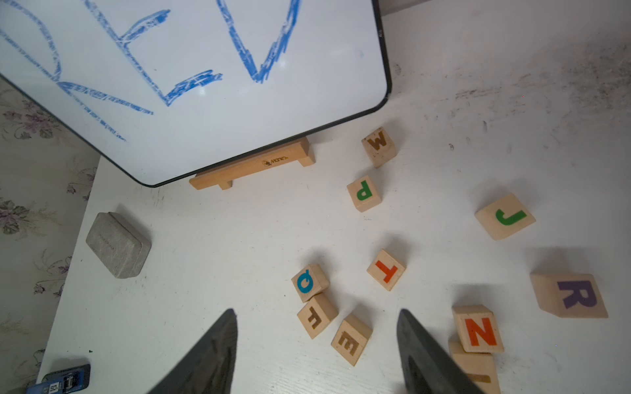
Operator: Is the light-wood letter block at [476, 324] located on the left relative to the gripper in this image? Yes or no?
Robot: no
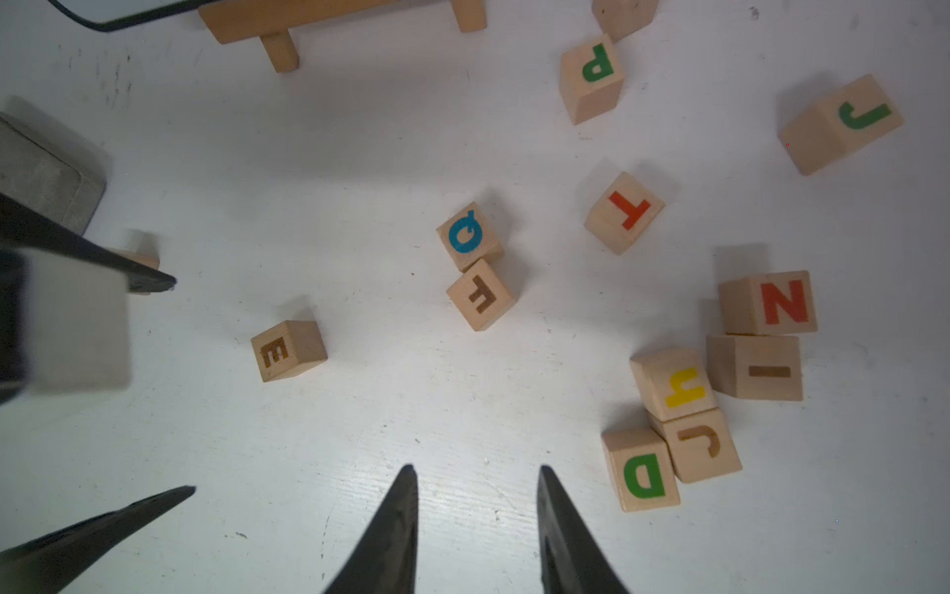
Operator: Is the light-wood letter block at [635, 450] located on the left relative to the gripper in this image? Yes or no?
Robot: no
